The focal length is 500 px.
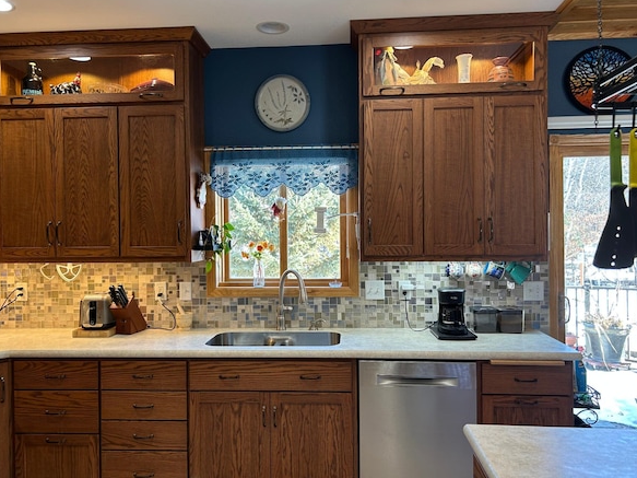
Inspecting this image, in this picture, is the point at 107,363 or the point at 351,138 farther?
the point at 351,138

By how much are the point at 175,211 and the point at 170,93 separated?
68 cm

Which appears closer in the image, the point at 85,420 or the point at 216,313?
the point at 85,420

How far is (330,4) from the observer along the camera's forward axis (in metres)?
2.55

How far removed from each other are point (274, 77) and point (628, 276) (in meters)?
2.52

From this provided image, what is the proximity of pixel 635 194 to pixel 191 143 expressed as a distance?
225 centimetres

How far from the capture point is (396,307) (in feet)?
10.2

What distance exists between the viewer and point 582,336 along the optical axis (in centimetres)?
312

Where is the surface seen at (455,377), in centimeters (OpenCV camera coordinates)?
(68, 69, 250)

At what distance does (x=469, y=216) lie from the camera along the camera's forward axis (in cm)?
277

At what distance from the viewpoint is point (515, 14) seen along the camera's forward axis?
107 inches

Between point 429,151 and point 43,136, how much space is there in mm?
2226

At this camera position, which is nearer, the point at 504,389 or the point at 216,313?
the point at 504,389

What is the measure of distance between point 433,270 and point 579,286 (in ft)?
2.99

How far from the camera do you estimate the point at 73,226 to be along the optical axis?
2870 millimetres

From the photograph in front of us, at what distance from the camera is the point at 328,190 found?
125 inches

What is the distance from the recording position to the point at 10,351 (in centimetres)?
258

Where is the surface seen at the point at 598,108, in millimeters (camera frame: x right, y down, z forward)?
(865, -402, 1550)

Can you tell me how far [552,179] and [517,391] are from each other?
4.34ft

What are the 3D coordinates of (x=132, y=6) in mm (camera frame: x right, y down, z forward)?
(-953, -1194, 2531)

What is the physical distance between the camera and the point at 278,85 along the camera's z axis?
3124 millimetres
